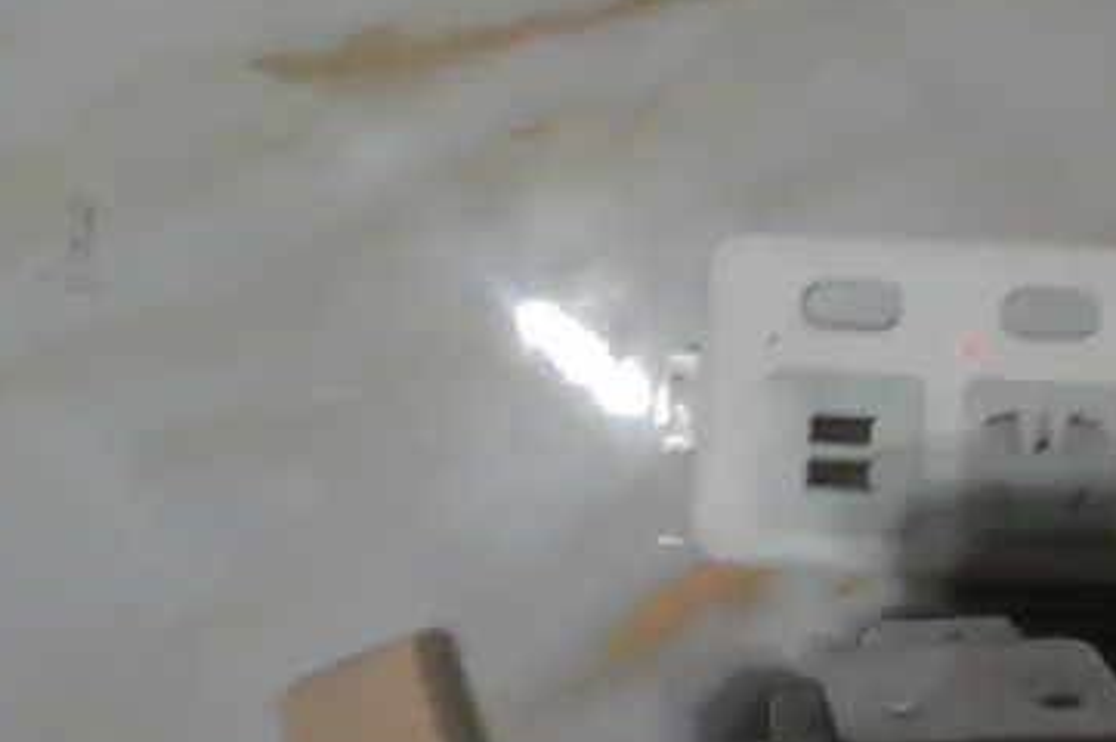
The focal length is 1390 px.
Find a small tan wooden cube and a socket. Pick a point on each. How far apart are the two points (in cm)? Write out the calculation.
Small tan wooden cube: pixel (381, 721), depth ≈ 29.0 cm
Socket: pixel (842, 418), depth ≈ 29.1 cm
Difference across the image ≈ 11.4 cm
Depth difference = 29.1 − 29.0 = 0.1 cm
Total distance = √(difference across the image² + depth difference²) = √(11.4² + 0.1²) = 11.4 cm
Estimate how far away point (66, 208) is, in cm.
32.5
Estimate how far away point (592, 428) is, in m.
0.32
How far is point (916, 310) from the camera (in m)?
0.29
